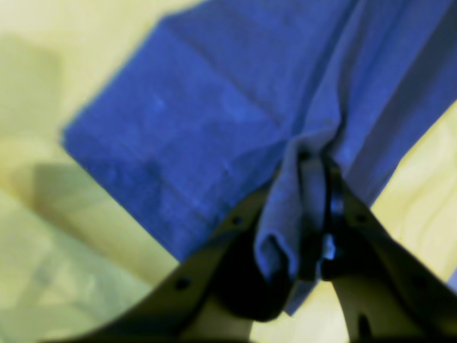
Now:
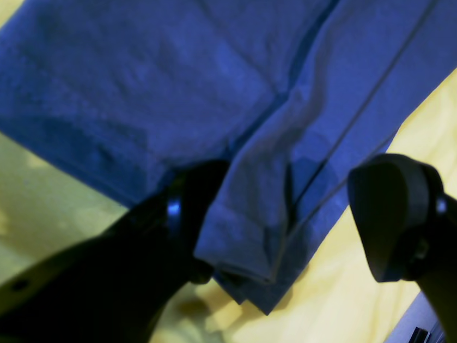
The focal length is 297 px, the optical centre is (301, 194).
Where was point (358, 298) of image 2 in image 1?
hidden
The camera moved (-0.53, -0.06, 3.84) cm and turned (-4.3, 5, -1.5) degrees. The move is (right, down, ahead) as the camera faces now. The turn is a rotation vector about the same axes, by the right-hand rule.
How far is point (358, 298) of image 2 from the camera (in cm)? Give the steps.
In image 1: hidden, so can't triangulate
Depth by eye ≈ 20.6 cm
